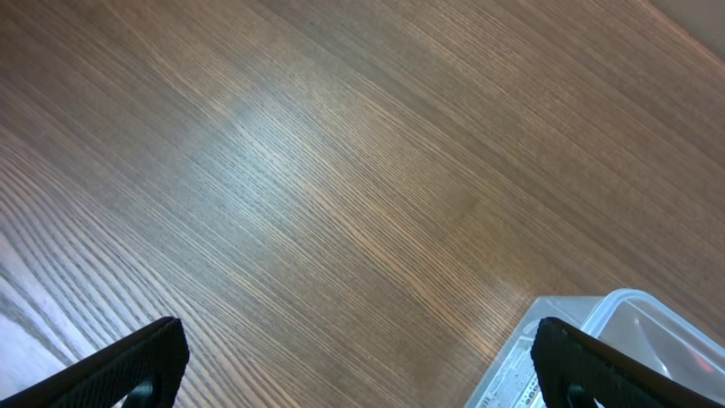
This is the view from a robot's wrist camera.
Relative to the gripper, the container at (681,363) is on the right.
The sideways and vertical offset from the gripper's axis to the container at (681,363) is 10.8 inches right and 7.4 inches down.
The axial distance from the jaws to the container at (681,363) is 6.0 inches.
